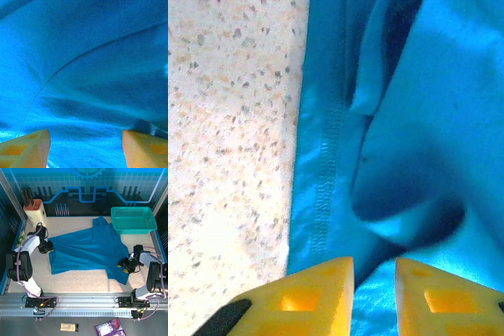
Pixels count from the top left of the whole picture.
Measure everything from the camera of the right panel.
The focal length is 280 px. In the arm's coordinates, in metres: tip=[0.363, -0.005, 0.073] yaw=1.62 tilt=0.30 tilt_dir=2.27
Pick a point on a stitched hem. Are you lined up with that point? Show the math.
Stitched hem: at (325, 185)
Spot straight below the gripper: (347, 204)
Gap right in the picture ≈ -0.011 m
Gap up in the picture ≈ 0.011 m
Picture right, in the arm's axes = (cos(yaw), sin(yaw)) = (cos(1.62), sin(1.62)) = (-0.049, 0.999)
Picture up, in the arm's axes = (-sin(yaw), cos(yaw)) = (-0.999, -0.049)
Move = gap right · picture right + gap up · picture up = -0.011 · (-0.049, 0.999) + 0.011 · (-0.999, -0.049) = (-0.010, -0.012) m
New position = tip + move = (0.363, -0.005) + (-0.010, -0.012) = (0.353, -0.017) m
Distance to move = √((-0.010)² + (-0.012)²) = 0.016 m
Lined up (within 0.02 m)? 0.016 < 0.02, so yes
